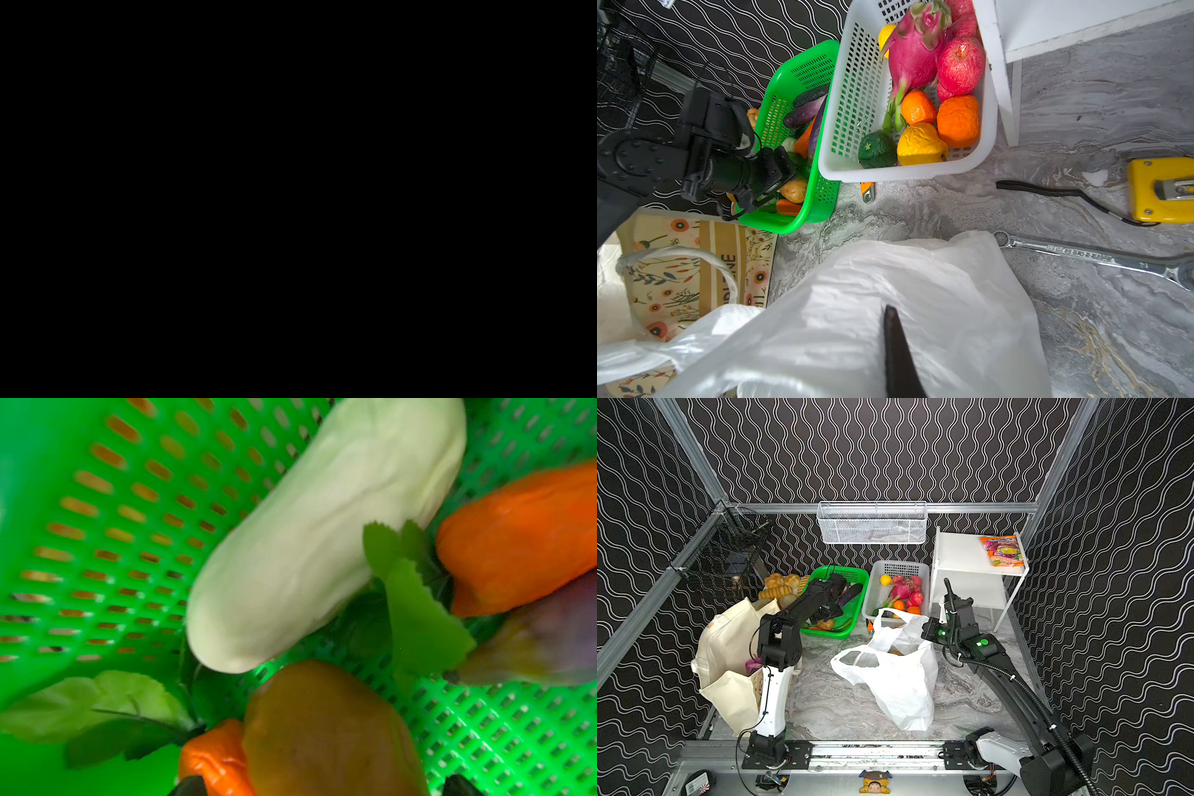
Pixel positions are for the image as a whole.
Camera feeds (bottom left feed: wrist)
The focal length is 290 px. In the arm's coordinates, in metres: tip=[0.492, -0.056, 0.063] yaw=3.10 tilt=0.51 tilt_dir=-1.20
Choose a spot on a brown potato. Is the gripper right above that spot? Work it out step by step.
Brown potato: at (345, 780)
Where the gripper would land: (323, 795)
Gap right in the image ~ 0.007 m
Gap up in the image ~ 0.005 m
Image right, in the arm's axes = (cos(yaw), sin(yaw)) = (cos(3.10), sin(3.10)) = (-0.999, 0.042)
Image up, in the arm's axes = (-sin(yaw), cos(yaw)) = (-0.042, -0.999)
Move = gap right * image right + gap up * image up = 0.007 * (-0.999, 0.042) + 0.005 * (-0.042, -0.999) = (-0.007, -0.005) m
New position = tip + move = (0.492, -0.056) + (-0.007, -0.005) = (0.485, -0.061) m
Distance to move = sqrt((-0.007)**2 + (-0.005)**2) = 0.009 m
Lined up (within 0.02 m)? 0.009 < 0.02, so yes
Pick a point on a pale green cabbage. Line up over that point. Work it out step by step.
Pale green cabbage: at (321, 533)
Where the gripper would land: (323, 795)
Gap right in the image ~ 0.002 m
Gap up in the image ~ 0.077 m
Image right, in the arm's axes = (cos(yaw), sin(yaw)) = (cos(3.10), sin(3.10)) = (-0.999, 0.042)
Image up, in the arm's axes = (-sin(yaw), cos(yaw)) = (-0.042, -0.999)
Move = gap right * image right + gap up * image up = 0.002 * (-0.999, 0.042) + 0.077 * (-0.042, -0.999) = (-0.005, -0.077) m
New position = tip + move = (0.492, -0.056) + (-0.005, -0.077) = (0.487, -0.133) m
Distance to move = sqrt((-0.005)**2 + (-0.077)**2) = 0.077 m
Lined up already (within 0.02 m)? 0.077 >= 0.02, so no
